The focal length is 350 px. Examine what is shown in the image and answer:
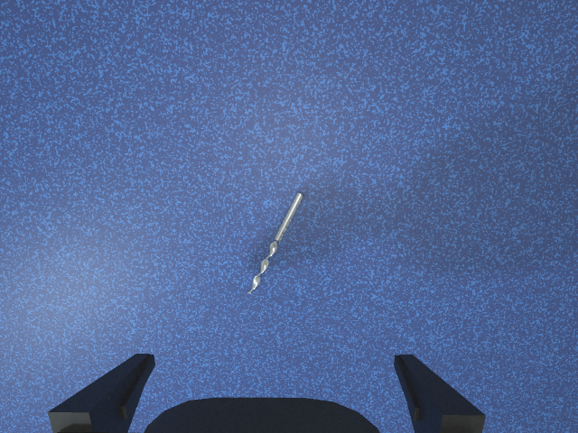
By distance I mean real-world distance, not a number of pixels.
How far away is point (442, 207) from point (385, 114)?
57mm

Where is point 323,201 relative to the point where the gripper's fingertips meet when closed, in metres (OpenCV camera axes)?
(0.024, -0.068, 0.032)

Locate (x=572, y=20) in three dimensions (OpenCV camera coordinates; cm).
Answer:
(12.8, -8.9, 16.1)

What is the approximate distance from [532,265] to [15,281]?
0.921ft

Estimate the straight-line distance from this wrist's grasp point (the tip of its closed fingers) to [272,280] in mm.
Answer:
50

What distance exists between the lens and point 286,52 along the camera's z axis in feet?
0.54

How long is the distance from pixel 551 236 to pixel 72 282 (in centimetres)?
25.8

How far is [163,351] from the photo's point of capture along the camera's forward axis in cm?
20.5

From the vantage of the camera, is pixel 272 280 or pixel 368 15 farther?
pixel 272 280

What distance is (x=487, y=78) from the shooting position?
16.7 centimetres

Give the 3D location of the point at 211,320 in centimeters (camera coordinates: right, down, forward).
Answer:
(-4.3, 5.9, 20.0)

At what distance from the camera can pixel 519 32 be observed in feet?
0.53

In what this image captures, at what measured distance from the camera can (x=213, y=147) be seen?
0.17m

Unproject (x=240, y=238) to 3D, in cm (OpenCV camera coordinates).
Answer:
(-2.6, 1.2, 18.7)

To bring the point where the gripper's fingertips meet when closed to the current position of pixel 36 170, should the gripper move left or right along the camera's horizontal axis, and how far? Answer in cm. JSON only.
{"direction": "left", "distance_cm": 12.0}

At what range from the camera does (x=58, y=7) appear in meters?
0.16

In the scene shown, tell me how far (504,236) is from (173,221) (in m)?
0.17

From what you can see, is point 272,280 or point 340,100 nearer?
point 340,100

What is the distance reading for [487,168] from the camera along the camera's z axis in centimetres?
17.8

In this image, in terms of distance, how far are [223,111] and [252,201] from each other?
46 millimetres

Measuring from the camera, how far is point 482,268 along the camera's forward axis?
0.19 meters

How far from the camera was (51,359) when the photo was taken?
206 millimetres

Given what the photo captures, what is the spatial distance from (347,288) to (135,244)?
0.12m
